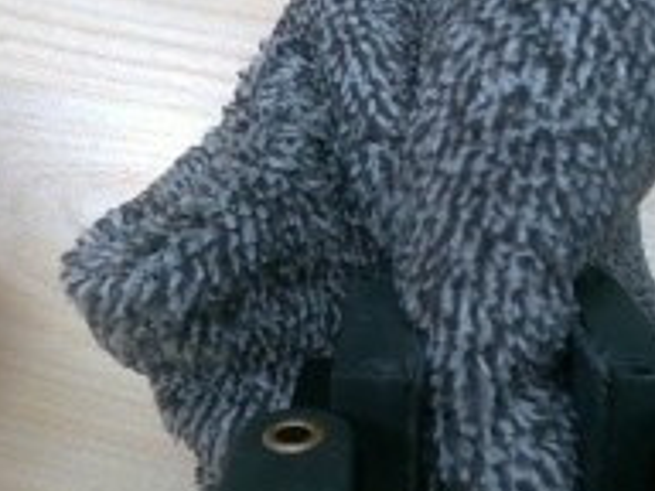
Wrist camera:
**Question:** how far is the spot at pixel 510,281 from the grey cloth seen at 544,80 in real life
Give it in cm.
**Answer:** 2.3 centimeters.

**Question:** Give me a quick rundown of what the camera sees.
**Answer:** A fuzzy, dark and light grey piece of fabric is bunched up between the black gripper fingers. A pale surface with a wood-grain look is behind it. The black gripper parts at the bottom include one with a brass-coloured ring around a hole.

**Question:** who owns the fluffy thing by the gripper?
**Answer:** I can't tell who owns it from the photo.

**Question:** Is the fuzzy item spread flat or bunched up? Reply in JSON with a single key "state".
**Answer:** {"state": "bunched up"}

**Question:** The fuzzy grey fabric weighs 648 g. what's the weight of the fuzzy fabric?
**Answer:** 648 g

